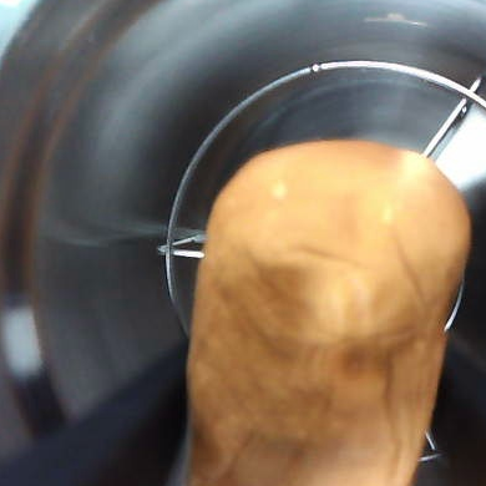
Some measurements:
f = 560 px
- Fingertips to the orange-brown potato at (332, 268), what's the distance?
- around 2 inches
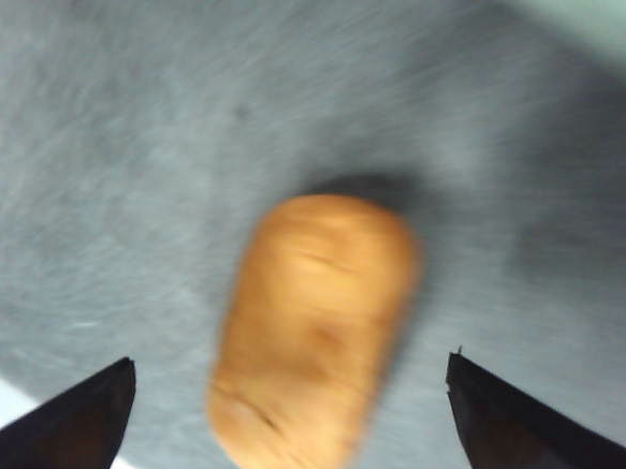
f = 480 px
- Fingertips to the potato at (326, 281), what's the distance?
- around 1 inch
